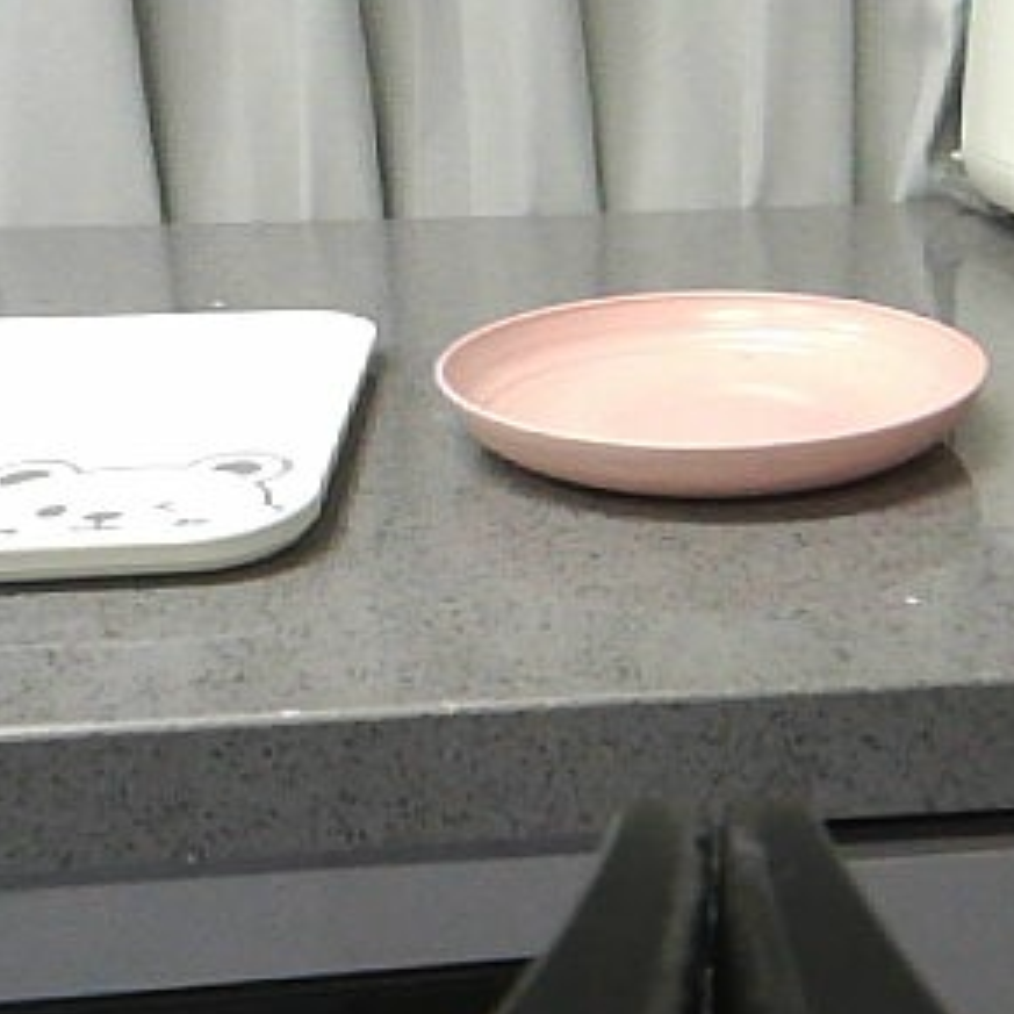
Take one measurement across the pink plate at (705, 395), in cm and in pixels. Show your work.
Actual size ≈ 18.8 cm
Opposite edges: (447, 395), (970, 395)
Apparent size = 970 − 447 = 523 px
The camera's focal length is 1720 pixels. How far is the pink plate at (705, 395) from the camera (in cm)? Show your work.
Depth = focal length × actual size ÷ apparent size = 1720 × 18.8 ÷ 523 = 61.8 cm
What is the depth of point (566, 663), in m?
0.46
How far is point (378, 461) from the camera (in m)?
0.61
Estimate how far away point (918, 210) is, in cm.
102.2
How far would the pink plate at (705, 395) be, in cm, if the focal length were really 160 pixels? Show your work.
Depth = focal length × actual size ÷ apparent size = 160 × 18.8 ÷ 523 = 5.8 cm
